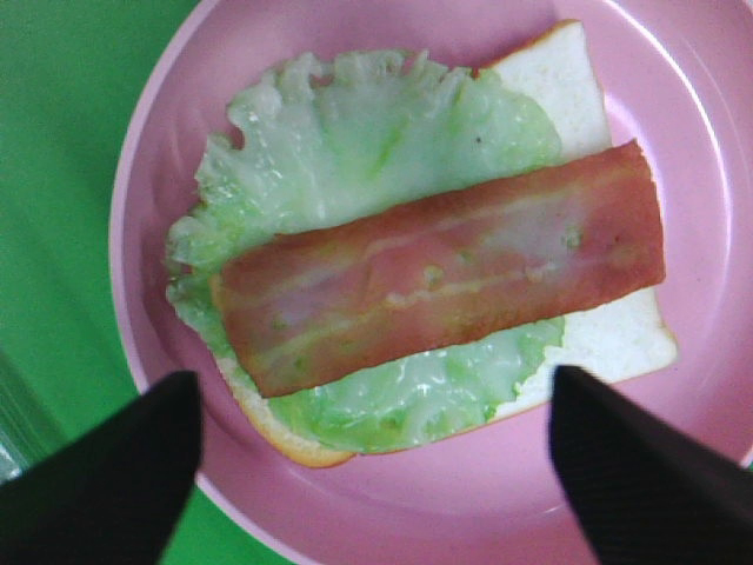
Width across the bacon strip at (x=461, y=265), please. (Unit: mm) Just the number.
42

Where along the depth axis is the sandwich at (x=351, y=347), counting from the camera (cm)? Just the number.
16.1

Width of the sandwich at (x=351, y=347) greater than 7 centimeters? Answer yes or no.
Yes.

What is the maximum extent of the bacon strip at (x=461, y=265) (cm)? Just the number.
12.6

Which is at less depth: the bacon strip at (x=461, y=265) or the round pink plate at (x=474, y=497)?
bacon strip

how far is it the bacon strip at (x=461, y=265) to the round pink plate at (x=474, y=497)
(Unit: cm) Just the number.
8.6

